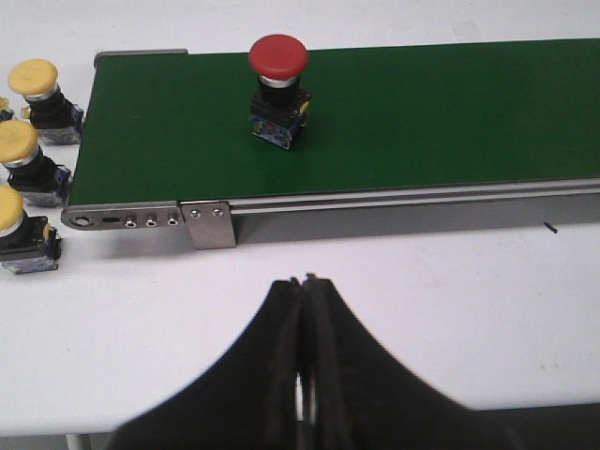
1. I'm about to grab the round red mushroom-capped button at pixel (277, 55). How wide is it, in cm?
3.7 cm
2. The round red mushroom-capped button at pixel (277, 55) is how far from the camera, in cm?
29.6 cm
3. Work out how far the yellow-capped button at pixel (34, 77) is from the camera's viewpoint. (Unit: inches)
14.7 in
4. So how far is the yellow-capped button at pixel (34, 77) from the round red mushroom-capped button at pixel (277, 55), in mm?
214 mm
